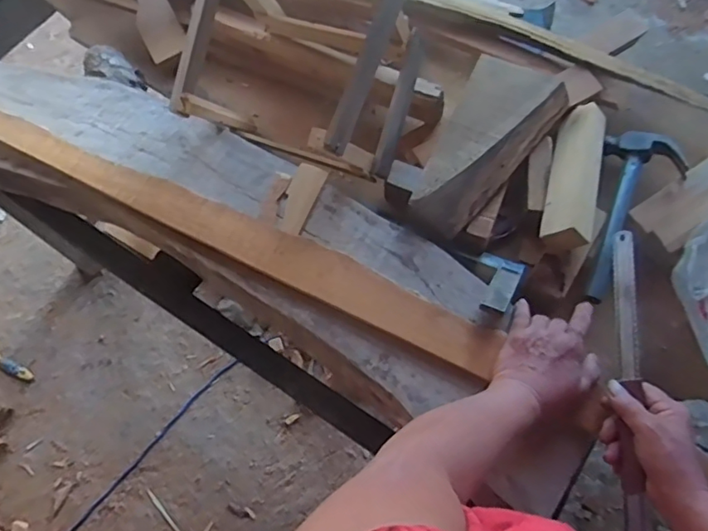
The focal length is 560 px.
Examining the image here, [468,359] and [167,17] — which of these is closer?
[468,359]

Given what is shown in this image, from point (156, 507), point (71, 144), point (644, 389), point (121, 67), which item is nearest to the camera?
point (644, 389)

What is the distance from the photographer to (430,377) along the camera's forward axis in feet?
1.939

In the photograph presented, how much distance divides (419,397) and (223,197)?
1.079ft

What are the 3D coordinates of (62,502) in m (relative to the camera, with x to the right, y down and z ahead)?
(-0.653, 0.532, 1.292)

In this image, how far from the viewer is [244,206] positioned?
2.208 feet

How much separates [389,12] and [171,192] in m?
0.315

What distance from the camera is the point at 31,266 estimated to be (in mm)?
1527

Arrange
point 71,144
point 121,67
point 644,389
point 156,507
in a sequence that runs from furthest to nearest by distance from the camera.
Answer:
point 156,507
point 121,67
point 71,144
point 644,389

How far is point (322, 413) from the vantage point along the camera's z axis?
0.684 m

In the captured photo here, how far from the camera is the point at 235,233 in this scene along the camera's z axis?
64.3 cm

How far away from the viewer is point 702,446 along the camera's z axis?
4.250ft

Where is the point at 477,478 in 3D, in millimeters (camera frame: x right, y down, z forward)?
(85, 147, 382)

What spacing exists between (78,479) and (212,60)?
1018mm

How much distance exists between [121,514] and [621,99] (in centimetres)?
129.9

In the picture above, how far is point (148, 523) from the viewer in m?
1.270

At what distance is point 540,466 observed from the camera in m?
0.554

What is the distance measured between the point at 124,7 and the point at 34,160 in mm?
318

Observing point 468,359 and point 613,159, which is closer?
point 468,359

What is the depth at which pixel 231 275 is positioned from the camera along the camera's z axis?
2.100 feet

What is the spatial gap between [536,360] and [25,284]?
1418 millimetres

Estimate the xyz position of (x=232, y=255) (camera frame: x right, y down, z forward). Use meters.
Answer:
(-0.136, -0.012, 0.636)
